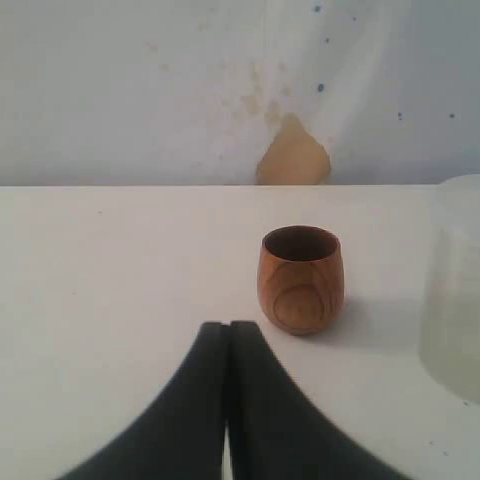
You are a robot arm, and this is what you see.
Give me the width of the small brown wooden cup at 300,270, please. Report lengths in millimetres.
It measures about 72 millimetres.
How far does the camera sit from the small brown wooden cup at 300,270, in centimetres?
39 centimetres, roughly.
